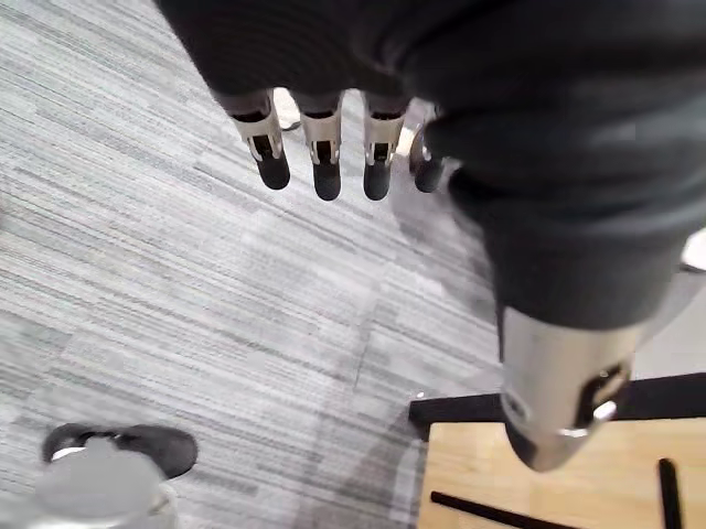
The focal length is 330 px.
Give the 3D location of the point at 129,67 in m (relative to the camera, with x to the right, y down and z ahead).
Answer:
(-0.493, -0.439, 0.706)

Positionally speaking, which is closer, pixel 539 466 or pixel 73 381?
pixel 539 466

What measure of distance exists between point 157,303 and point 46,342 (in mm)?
148

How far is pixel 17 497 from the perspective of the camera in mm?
413

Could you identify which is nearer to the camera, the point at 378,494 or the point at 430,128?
the point at 430,128

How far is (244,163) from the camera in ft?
2.407

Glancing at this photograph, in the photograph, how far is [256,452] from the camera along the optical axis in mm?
538

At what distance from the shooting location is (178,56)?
30.38 inches

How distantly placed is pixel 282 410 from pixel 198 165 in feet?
1.683

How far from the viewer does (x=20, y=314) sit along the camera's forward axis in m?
0.487

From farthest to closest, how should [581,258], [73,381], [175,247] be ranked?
[175,247], [73,381], [581,258]

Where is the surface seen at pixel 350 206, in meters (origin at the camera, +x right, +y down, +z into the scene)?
(-0.029, -0.166, 0.809)

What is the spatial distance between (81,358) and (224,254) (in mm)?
267

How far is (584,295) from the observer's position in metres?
0.067

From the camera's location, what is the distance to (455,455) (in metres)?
0.513

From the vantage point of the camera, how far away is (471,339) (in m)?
0.793

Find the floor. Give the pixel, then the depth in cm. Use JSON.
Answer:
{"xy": [167, 276], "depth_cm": 58.5}

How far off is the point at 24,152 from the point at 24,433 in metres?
0.459
